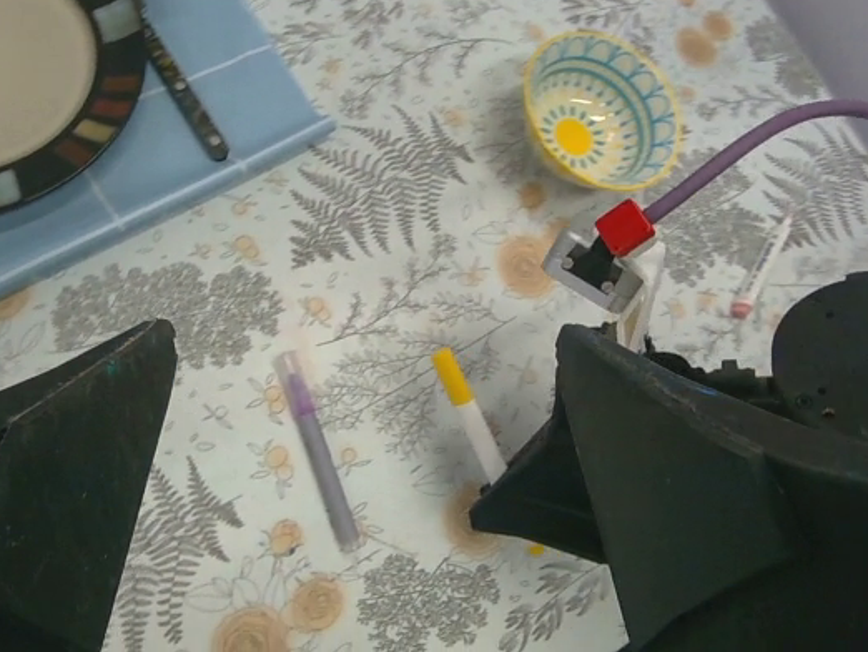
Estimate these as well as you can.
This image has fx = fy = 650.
[request] If this image were rotated 180 degrees, on which side of the yellow marker pen near 448,370 would the purple pen near 286,366 be, right or left?
[reply] right
[request] To nudge the purple pen near 286,366 with the gripper, which way should the gripper head, left or right, from the camera's view?
[reply] left
[request] Suppose a robot must pull the plate near 2,55, not push it, so it lines up with the image centre. Which side of the plate near 2,55 should the gripper hold, right or left?
[reply] right
[request] Suppose the image were accidentally flipped left-to-right. On which side of centre would the plate near 2,55 then be, right or left?
[reply] right
